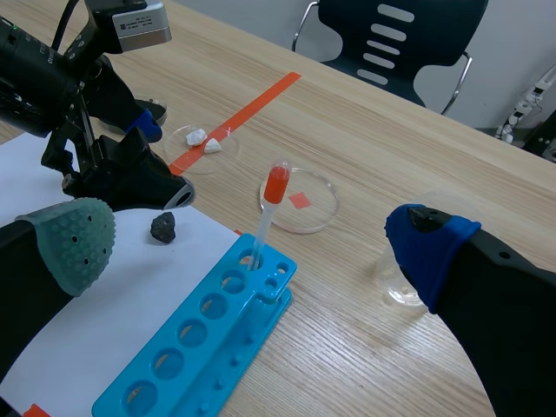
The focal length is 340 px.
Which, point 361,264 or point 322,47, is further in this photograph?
point 322,47

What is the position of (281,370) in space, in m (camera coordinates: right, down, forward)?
(-0.001, 0.135, 0.279)

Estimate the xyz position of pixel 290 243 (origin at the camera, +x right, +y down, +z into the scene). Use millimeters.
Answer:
(7, 39, 358)

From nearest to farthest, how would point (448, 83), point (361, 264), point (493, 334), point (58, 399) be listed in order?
point (493, 334) < point (58, 399) < point (361, 264) < point (448, 83)

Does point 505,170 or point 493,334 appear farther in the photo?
point 505,170

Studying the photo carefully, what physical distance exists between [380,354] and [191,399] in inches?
6.37

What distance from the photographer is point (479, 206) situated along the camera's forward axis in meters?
0.43

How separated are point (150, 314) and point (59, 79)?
19.3 centimetres

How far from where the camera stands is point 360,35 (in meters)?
0.97

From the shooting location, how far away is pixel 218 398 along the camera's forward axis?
24.8cm

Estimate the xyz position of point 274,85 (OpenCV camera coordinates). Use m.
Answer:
(-0.014, -0.192, 0.537)

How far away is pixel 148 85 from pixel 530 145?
4.670 feet

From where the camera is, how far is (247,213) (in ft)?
1.23

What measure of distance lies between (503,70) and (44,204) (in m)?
1.44

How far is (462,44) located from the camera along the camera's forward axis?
2.864 feet

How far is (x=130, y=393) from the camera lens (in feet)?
0.67

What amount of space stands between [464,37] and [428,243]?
98.2 cm

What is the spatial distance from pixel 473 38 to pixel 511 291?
1.40 metres

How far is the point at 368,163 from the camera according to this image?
452 mm

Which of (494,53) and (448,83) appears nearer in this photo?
(494,53)

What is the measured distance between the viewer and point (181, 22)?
622mm

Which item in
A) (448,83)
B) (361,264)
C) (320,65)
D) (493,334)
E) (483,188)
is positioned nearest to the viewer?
(493,334)

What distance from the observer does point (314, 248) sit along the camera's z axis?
1.175 feet
